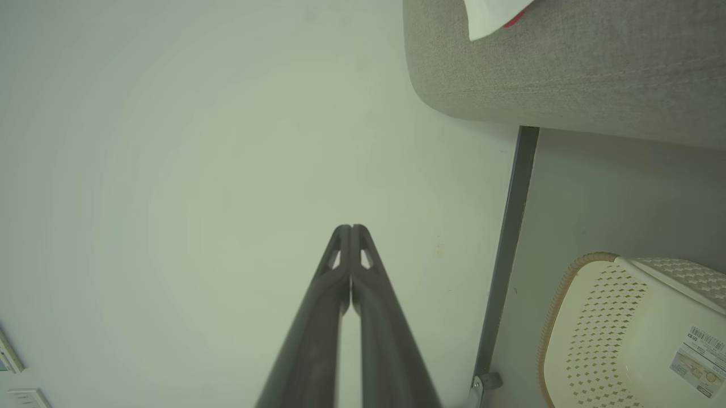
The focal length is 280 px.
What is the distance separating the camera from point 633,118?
156mm

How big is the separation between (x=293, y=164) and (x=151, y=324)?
0.520 metres

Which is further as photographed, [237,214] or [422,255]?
[422,255]

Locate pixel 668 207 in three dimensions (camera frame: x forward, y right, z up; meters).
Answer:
(0.394, 0.446, 0.026)

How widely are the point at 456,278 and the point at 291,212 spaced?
0.466 metres

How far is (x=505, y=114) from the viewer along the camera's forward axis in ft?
0.903

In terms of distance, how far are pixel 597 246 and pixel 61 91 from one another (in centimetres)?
97.3

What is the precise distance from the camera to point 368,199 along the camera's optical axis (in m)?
0.625

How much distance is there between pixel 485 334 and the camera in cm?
86.5

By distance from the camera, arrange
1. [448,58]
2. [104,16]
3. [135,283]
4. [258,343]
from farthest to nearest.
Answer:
[258,343] > [135,283] > [104,16] > [448,58]

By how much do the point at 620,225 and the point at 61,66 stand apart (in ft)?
3.158

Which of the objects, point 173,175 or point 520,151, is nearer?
point 173,175

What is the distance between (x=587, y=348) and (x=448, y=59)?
1.664 ft

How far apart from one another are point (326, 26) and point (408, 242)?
0.469 m

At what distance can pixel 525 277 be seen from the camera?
0.714 m

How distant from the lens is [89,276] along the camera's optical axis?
0.582 meters

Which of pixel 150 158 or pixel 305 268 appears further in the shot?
pixel 305 268

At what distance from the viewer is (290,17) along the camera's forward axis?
0.463 m

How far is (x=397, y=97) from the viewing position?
0.545 metres

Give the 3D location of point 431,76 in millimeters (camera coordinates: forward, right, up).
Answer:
(348, 85, 184)

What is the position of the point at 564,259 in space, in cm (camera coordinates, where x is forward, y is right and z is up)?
(59.1, 42.7, -7.3)

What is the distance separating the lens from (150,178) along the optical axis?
20.69 inches

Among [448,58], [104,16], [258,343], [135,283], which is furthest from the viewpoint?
[258,343]
